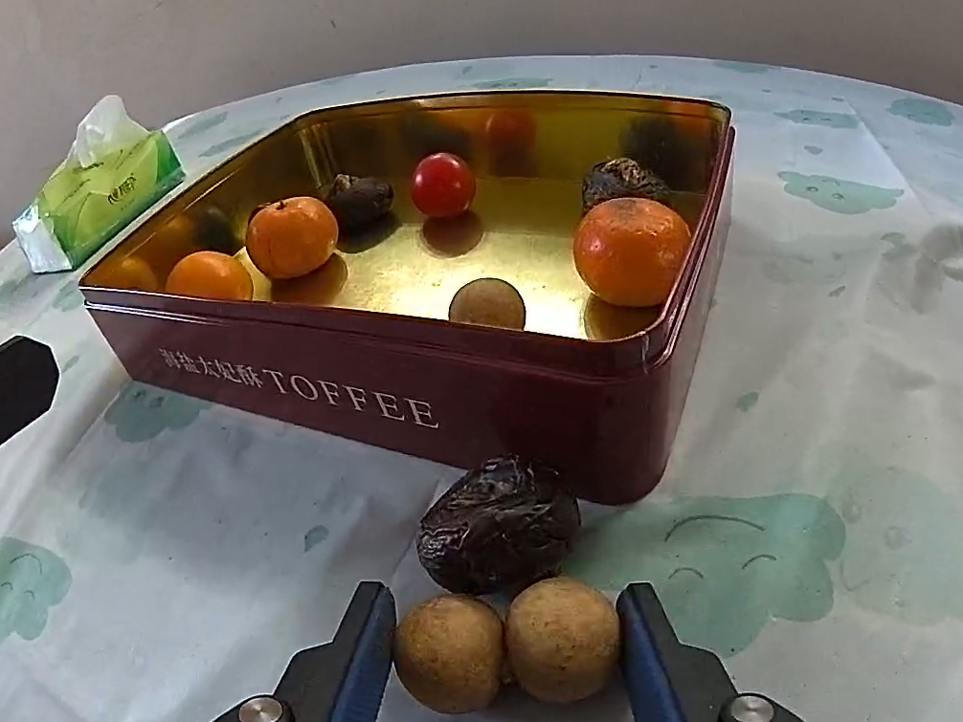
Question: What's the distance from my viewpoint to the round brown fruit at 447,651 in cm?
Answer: 10.3 centimeters

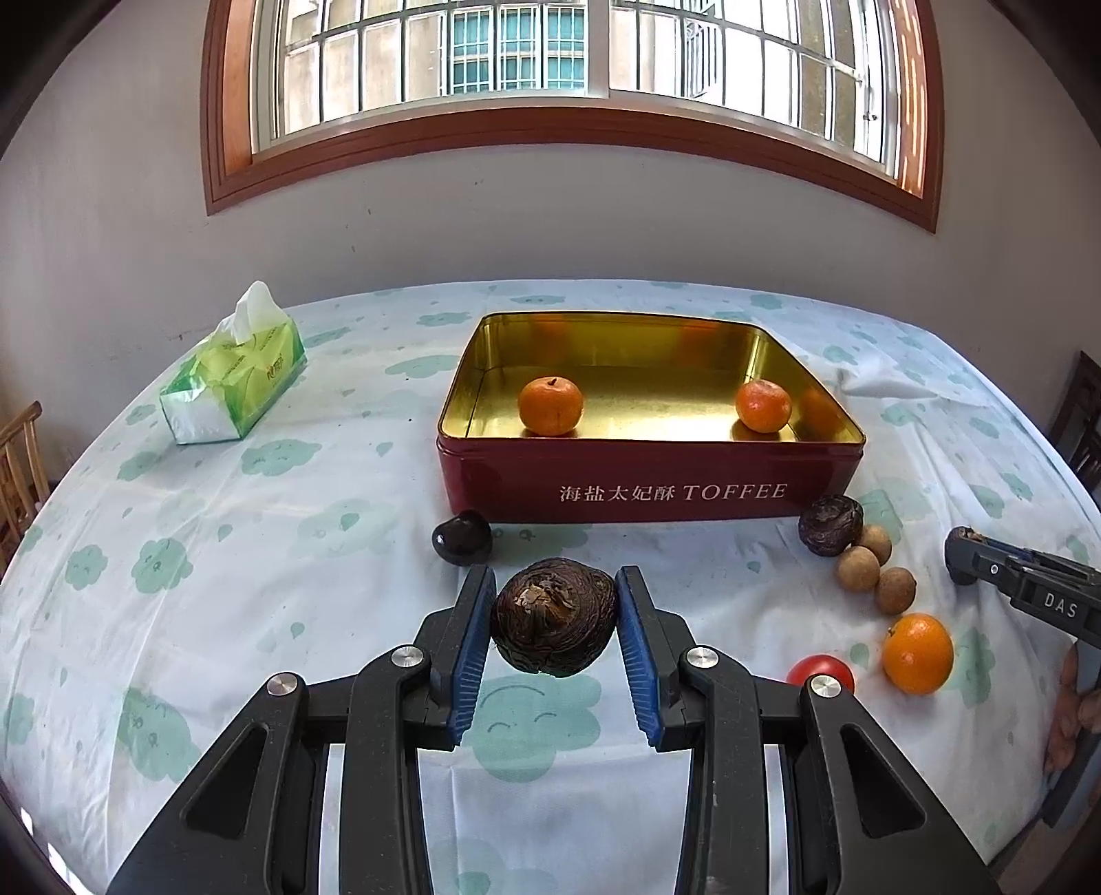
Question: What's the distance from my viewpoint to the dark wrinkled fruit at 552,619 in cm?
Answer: 10.2 centimeters

